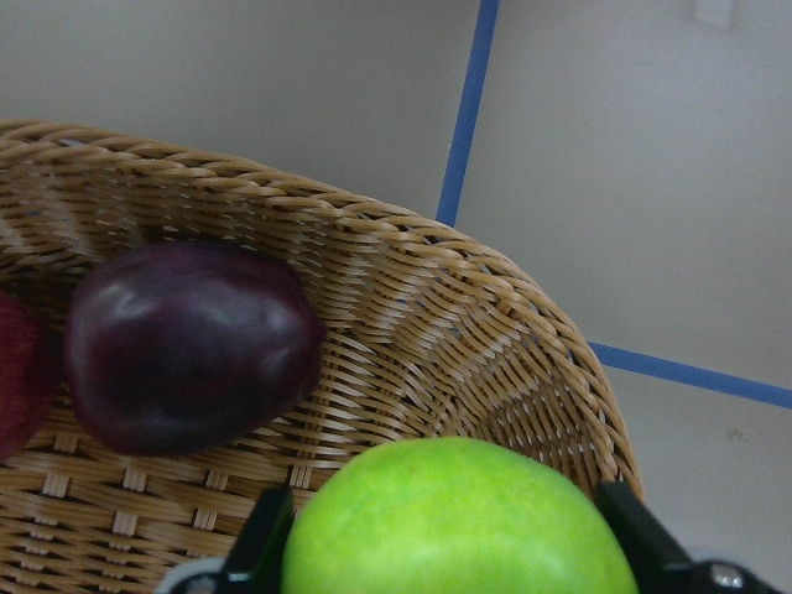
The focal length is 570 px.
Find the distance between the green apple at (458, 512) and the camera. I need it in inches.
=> Approximately 4.9 inches
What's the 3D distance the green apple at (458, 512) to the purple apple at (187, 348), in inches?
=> Approximately 4.3 inches
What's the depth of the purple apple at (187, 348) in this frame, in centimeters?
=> Approximately 18.9 centimeters
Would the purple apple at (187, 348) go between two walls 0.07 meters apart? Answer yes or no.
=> No
